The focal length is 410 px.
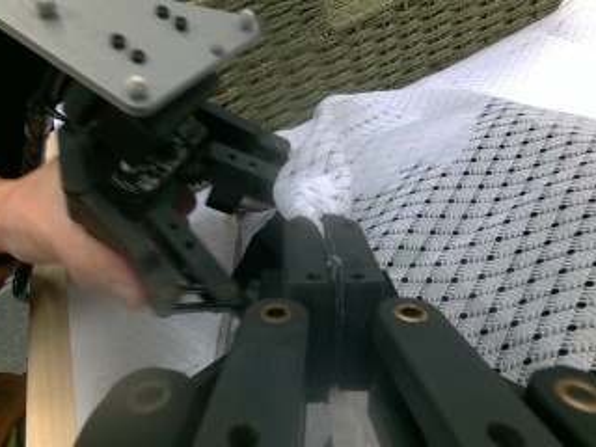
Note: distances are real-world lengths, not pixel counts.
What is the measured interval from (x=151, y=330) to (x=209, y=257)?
97 mm

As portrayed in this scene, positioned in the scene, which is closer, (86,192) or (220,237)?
(86,192)

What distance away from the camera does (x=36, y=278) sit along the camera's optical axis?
0.306m

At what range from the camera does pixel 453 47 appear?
33.4 centimetres

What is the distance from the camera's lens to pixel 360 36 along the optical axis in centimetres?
29.6

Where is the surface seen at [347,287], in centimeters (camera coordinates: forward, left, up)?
(8.0, -1.0, -1.3)

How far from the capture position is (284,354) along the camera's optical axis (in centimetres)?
6.1

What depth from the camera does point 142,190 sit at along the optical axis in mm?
153

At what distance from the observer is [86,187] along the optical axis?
5.78 inches

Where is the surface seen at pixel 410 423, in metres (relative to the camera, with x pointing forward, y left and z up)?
(0.061, -0.017, -0.030)

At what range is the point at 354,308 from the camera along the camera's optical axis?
0.080m

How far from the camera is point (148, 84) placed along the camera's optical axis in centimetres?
11.3

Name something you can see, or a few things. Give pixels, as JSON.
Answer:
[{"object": "white perforated mesh cloth", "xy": [541, 196]}]

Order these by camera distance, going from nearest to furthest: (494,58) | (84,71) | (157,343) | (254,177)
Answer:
(84,71), (254,177), (157,343), (494,58)

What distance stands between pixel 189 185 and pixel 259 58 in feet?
0.439

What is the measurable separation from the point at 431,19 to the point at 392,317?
30.8cm

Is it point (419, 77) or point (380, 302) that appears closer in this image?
point (380, 302)

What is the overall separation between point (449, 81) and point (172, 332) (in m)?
0.281
